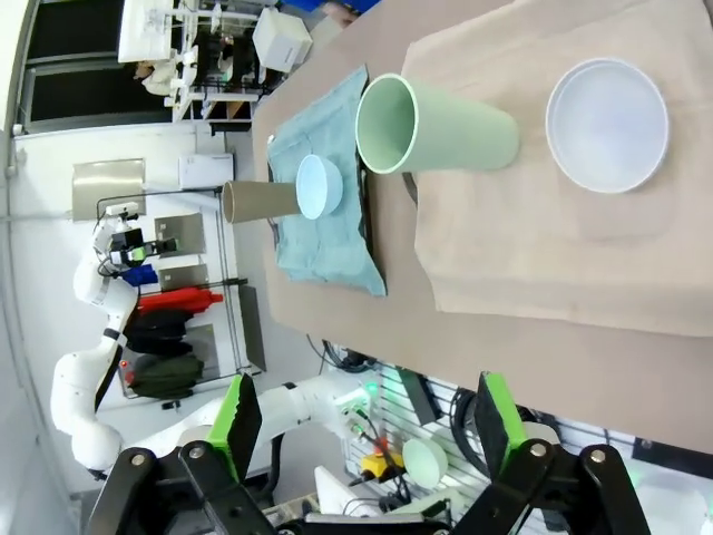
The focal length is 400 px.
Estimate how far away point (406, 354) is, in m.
0.625
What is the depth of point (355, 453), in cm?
107.7
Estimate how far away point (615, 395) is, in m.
0.338
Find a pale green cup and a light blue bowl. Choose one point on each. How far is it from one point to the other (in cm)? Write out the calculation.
Pale green cup: pixel (439, 136), depth ~ 31.7 cm
Light blue bowl: pixel (320, 183), depth ~ 66.3 cm
Gap in the image plane ~ 14.0 cm
Depth gap = 66.3 - 31.7 = 34.6 cm
Total distance = sqrt(gap in the image plane**2 + depth gap**2) = sqrt(14.0**2 + 34.6**2) = 37.3 cm
